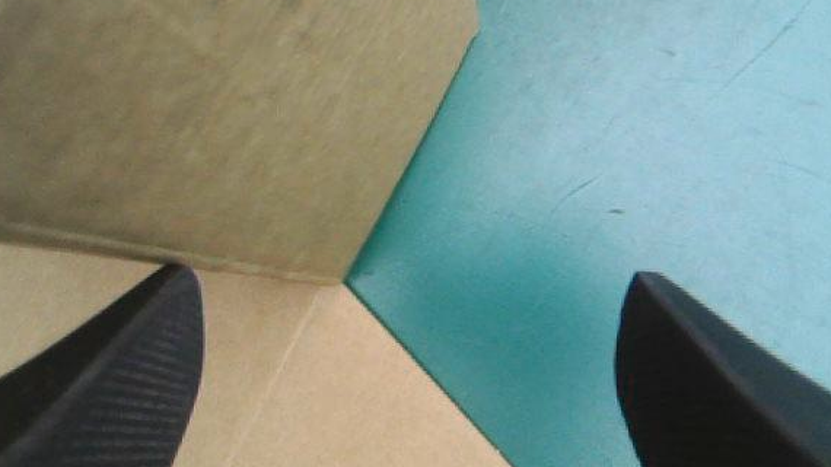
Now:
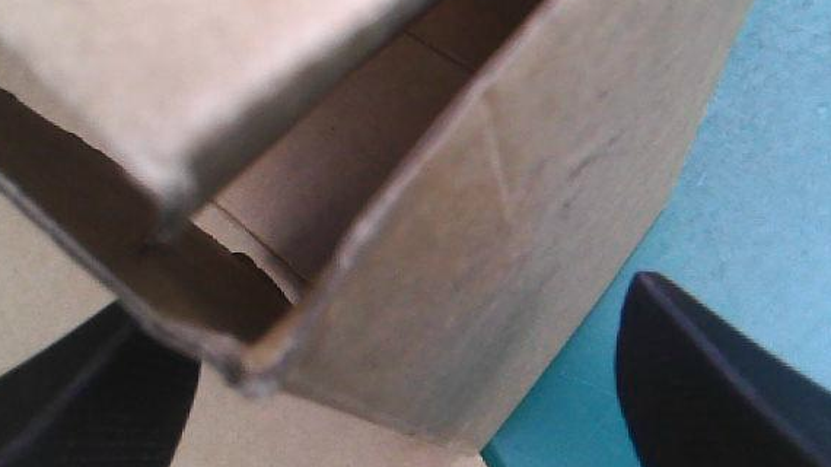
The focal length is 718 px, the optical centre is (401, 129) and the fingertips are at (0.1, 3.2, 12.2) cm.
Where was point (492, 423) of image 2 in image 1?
[341, 253]
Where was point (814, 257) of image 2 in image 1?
[604, 61]
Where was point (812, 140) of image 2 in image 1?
out of view
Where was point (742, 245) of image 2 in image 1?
[543, 61]
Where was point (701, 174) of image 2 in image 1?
[503, 3]
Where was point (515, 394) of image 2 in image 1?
[358, 223]
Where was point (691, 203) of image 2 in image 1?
[497, 31]
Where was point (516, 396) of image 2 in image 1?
[361, 224]
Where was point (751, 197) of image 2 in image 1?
[547, 17]
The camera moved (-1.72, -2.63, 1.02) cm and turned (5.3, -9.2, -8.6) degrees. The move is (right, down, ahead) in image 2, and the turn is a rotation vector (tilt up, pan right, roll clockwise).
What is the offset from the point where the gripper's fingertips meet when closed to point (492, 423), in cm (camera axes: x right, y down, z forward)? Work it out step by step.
In image 1: (341, 253)
Lens distortion: small
Without the rotation = (341, 253) rotated by (-5.3, 9.2, 8.6) degrees = (433, 320)
Disparity in y = 320 - 423 = -103 px
Pixels from centre = 320 - 129 = 191 px
Depth = (focal length * move down - pixels from centre * move ahead) / disparity = (718 * (-2.63) - 191 * 1.02) / (-103) = (-1888.34 - 194.82) / (-103) = -2083.16 / (-103) = 20.2 cm
Right of the camera = (x - centre x) * depth / focal length = (492 - 401) * 20.2 / 718 = 2.6 cm
Down from the camera = (y - centre y) * depth / focal length = (423 - 129) * 20.2 / 718 = 8.3 cm
Offset = (right, down, depth) - fingertips = (2.6, 8.3, 20.2) - (0.1, 3.2, 12.2) = (2.5, 5.1, 8.0) cm
Would closing now pinch that exact spot? no
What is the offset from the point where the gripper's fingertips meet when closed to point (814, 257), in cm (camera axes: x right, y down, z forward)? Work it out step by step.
In image 1: (604, 61)
Lens distortion: small
Without the rotation = (604, 61) rotated by (-5.3, 9.2, 8.6) degrees = (738, 167)
Disparity in y = 167 - 257 = -90 px
Pixels from centre = 167 - 129 = 38 px
Depth = (focal length * move down - pixels from centre * move ahead) / disparity = (718 * (-2.63) - 38 * 1.02) / (-90) = (-1888.34 - 38.76) / (-90) = -1927.1 / (-90) = 21.4 cm
Right of the camera: about 12.1 cm
Down from the camera: about 3.8 cm
Offset = (right, down, depth) - fingertips = (12.1, 3.8, 21.4) - (0.1, 3.2, 12.2) = (12.0, 0.6, 9.2) cm
Would closing now pinch that exact spot? no
